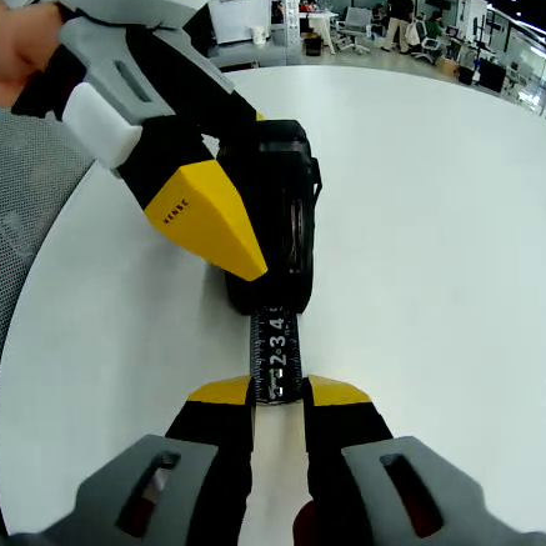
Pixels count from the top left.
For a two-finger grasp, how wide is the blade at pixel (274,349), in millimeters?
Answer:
22 millimeters
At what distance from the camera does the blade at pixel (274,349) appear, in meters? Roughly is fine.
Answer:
0.11 meters
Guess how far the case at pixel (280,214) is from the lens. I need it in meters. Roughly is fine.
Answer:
0.11 meters
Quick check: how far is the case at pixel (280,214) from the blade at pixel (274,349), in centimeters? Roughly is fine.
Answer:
6 centimeters
